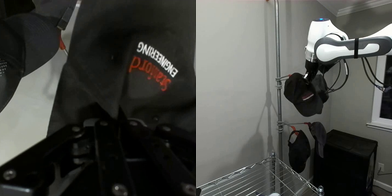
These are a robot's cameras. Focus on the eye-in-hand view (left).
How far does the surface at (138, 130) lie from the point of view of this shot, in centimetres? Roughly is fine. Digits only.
12
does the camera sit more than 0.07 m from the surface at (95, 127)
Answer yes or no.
Yes
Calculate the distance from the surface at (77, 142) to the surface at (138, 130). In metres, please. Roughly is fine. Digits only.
0.04
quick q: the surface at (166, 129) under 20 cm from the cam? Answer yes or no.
Yes
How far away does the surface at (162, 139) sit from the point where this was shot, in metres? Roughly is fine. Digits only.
0.11
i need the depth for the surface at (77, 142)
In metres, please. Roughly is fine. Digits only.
0.12
